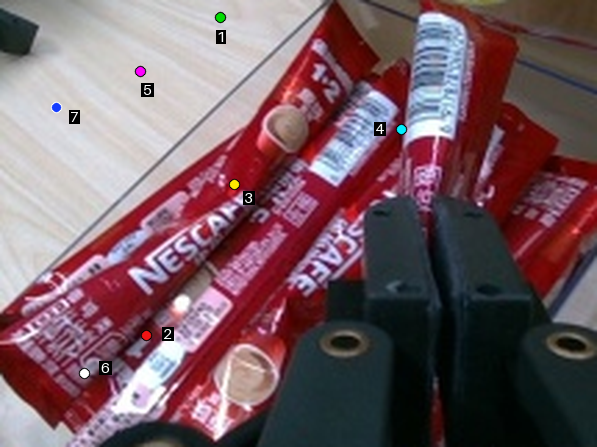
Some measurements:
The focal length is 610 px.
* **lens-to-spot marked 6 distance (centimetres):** 16.0
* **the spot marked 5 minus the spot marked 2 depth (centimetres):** 17.3
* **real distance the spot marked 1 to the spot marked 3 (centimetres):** 21.8
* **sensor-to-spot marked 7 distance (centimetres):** 34.0
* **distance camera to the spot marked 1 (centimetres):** 36.1
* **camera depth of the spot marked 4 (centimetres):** 18.4
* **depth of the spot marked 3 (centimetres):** 17.6
